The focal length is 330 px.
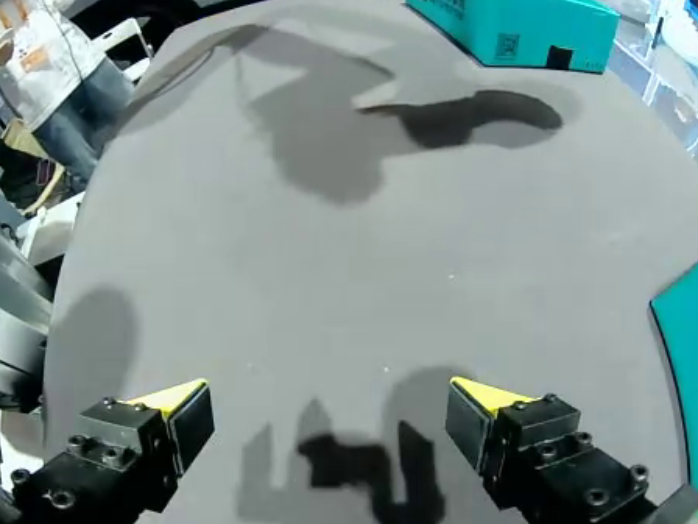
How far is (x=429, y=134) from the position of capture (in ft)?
1.100

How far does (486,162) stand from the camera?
0.309m

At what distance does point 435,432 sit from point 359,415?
53 mm

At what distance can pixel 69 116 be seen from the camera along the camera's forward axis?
2.439ft

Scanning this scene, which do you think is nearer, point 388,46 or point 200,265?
point 200,265

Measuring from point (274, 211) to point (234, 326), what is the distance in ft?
0.373

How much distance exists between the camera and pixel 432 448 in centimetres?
18.8

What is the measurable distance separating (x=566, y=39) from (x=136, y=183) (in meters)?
0.685

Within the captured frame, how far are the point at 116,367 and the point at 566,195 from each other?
0.462m

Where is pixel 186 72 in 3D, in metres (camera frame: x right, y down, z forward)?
(-0.304, -0.365, 0.500)

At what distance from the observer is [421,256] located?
262mm

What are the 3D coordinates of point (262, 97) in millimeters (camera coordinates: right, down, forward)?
(-116, -228, 406)

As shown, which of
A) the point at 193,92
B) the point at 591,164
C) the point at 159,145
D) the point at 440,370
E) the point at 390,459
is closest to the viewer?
the point at 390,459

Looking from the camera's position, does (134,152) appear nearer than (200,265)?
No

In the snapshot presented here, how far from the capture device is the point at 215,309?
0.253 m

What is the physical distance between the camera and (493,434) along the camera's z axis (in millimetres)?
76

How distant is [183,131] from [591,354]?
52.3cm

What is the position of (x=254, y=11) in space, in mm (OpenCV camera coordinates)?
(-239, -672, 671)

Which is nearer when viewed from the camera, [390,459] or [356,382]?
[390,459]

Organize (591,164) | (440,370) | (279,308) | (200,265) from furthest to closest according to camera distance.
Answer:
(591,164), (200,265), (279,308), (440,370)

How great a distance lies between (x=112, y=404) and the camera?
0.064 metres

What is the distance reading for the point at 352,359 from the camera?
22.5 cm

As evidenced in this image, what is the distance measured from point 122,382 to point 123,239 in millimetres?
162
